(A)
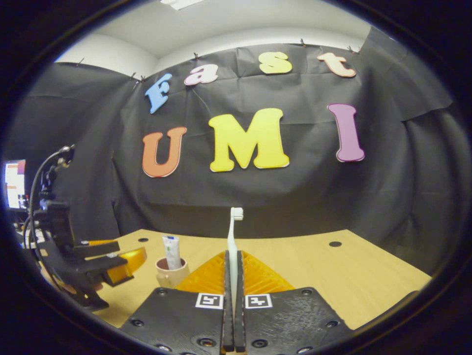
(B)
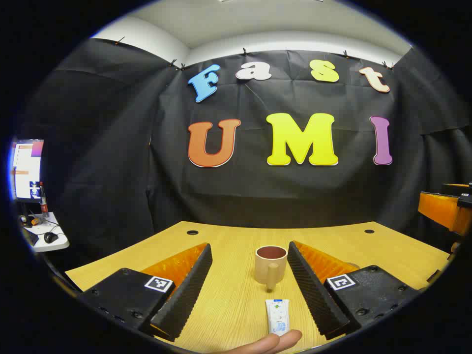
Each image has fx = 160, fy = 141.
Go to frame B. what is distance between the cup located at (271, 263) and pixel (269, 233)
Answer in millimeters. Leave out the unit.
369
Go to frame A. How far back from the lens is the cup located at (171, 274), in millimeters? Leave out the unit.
263
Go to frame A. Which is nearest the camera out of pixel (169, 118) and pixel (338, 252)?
pixel (338, 252)
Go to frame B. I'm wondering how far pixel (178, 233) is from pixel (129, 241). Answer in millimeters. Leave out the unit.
387
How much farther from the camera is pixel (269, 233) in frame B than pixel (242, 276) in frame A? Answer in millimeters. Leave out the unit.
532
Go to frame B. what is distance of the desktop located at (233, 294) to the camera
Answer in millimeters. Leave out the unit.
242
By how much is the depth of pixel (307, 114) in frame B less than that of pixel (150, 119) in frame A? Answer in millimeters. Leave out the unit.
241
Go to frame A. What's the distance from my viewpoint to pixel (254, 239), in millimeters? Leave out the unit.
669
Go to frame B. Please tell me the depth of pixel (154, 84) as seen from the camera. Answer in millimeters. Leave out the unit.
766
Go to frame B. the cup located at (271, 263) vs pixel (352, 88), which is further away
pixel (352, 88)
